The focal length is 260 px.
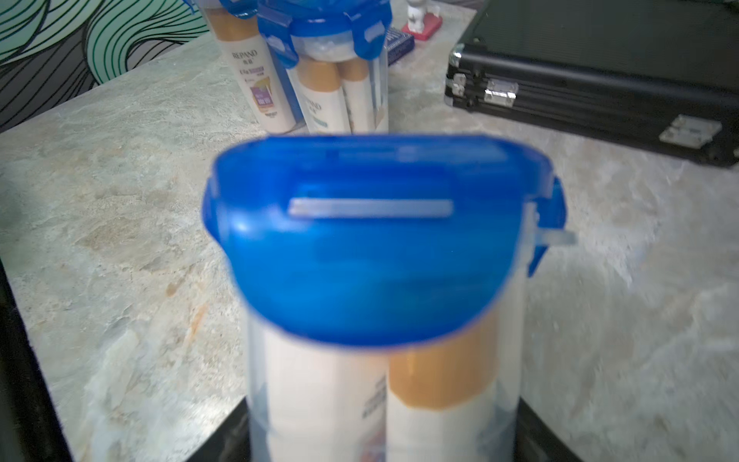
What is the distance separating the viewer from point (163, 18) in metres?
0.50

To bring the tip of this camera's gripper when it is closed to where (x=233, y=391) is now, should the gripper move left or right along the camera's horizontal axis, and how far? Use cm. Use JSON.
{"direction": "left", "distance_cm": 10.3}

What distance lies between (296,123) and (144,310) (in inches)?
9.50

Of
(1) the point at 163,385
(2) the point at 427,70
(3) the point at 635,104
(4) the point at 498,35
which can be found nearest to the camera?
(1) the point at 163,385

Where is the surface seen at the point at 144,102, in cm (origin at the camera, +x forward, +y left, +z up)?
(40.0, 35.8, 18.1)

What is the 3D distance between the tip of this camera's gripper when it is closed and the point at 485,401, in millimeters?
48

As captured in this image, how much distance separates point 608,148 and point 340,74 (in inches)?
11.74

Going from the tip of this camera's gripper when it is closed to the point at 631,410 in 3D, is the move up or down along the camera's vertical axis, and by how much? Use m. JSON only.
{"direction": "down", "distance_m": 0.059}

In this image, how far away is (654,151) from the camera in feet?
0.88

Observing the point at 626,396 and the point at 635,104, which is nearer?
the point at 626,396

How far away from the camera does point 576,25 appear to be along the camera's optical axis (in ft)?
1.00

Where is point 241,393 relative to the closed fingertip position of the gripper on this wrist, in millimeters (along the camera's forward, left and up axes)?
(88, 97, -58)

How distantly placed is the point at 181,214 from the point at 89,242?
9.1 cm

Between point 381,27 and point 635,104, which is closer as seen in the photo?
point 381,27

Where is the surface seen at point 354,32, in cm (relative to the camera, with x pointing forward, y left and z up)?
(16.7, 1.4, 11.7)

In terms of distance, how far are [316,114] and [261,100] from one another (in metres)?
0.13

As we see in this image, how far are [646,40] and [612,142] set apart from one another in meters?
0.11

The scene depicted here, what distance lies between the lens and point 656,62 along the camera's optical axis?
0.839 ft

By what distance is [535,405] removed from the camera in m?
0.17

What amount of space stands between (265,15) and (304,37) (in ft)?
0.10

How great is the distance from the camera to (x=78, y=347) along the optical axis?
0.21 metres

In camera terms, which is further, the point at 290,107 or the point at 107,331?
the point at 290,107

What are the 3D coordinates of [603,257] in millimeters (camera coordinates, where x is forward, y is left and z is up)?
(221, -194, -24)

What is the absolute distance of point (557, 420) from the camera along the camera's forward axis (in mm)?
166

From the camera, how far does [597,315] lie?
19.8 cm

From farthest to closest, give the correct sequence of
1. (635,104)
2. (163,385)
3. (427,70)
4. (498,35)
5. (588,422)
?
1. (427,70)
2. (498,35)
3. (635,104)
4. (163,385)
5. (588,422)

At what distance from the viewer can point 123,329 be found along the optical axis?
0.701 ft
